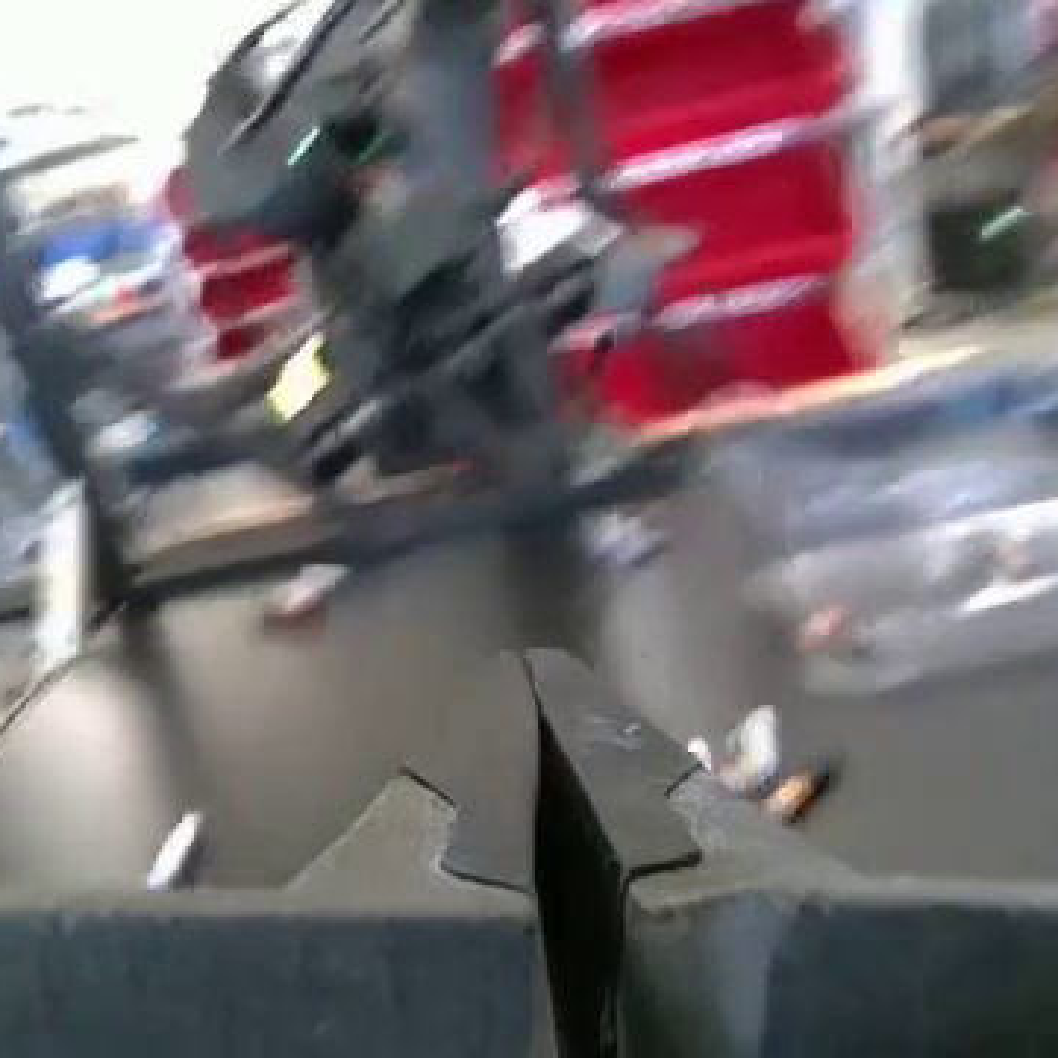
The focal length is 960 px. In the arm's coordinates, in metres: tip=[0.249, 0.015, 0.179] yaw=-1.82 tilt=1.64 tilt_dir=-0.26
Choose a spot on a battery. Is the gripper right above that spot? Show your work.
Battery: at (753, 756)
Spot straight below the gripper: below the image
Gap right in the image ≈ 0.087 m
Gap up in the image ≈ 0.255 m
Image right, in the arm's axes = (cos(yaw), sin(yaw)) = (cos(-1.82), sin(-1.82)) = (-0.247, -0.969)
Image up, in the arm's axes = (-sin(yaw), cos(yaw)) = (0.969, -0.247)
Move = gap right · image right + gap up · image up = 0.087 · (-0.247, -0.969) + 0.255 · (0.969, -0.247) = (0.226, -0.147) m
Goal = tip + move = (0.249, 0.015) + (0.226, -0.147) = (0.475, -0.132) m
Length of the move = √(0.226² + (-0.147)²) = 0.270 m
Lined up (within 0.02 m)? 0.270 ≥ 0.02, so no
